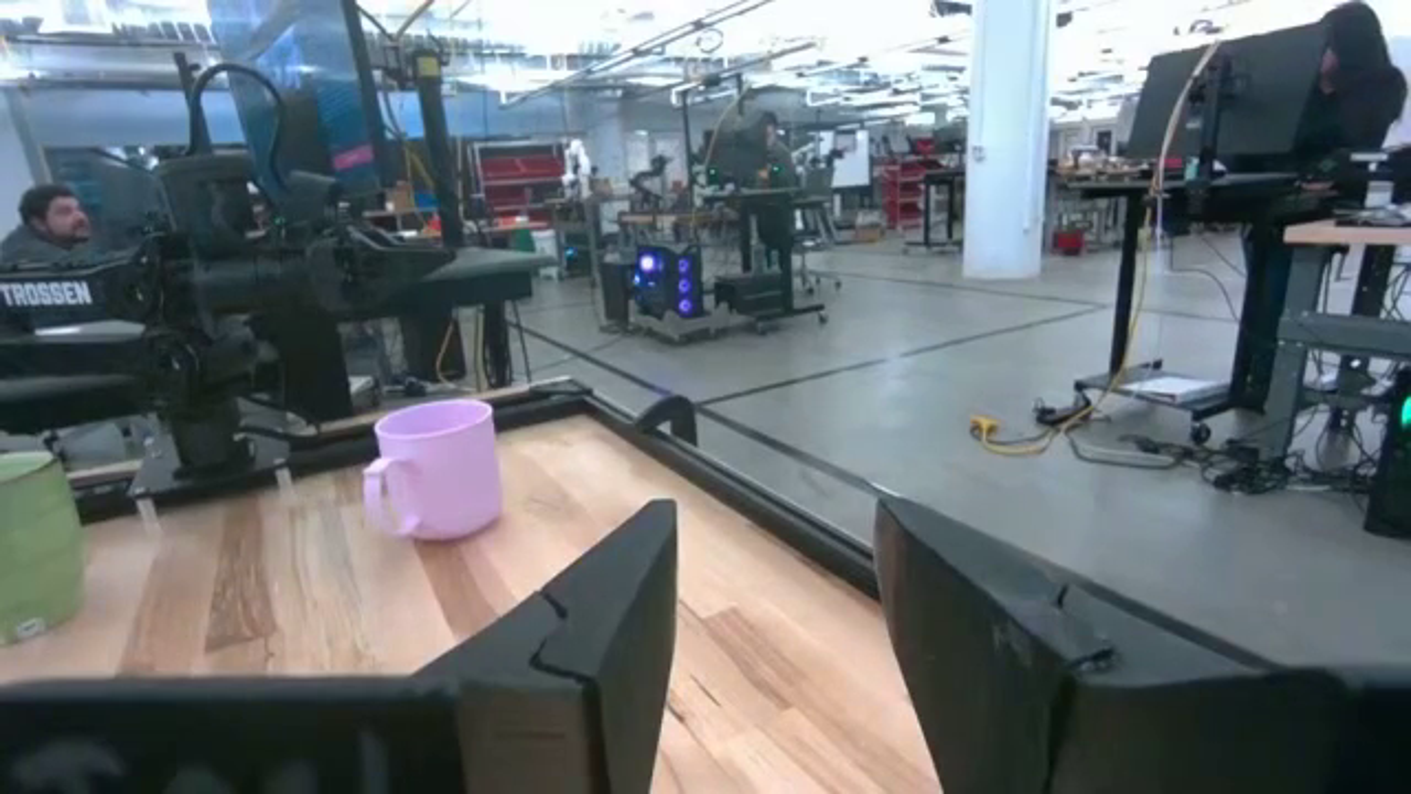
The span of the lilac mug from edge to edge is 9.7 cm.
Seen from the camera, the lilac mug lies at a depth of 52.0 cm.
